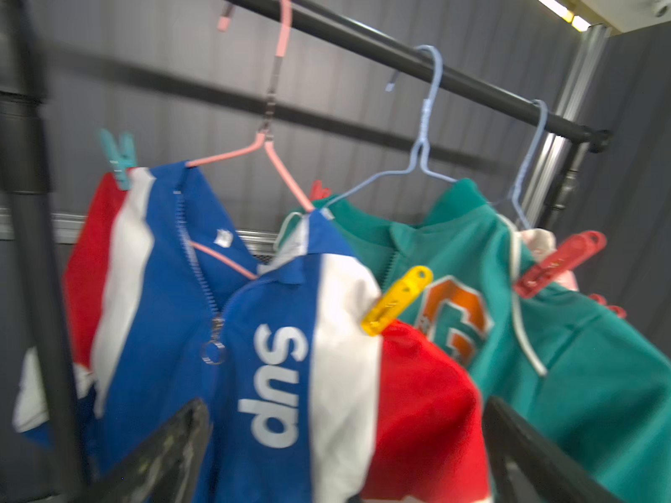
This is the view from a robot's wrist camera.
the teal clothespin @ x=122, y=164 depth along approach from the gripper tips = 228 mm
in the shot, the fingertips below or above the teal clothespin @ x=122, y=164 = below
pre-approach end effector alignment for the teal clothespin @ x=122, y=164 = left by 222 mm, then up by 33 mm
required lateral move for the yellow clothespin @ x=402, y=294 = right
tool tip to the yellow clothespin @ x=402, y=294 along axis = 80 mm
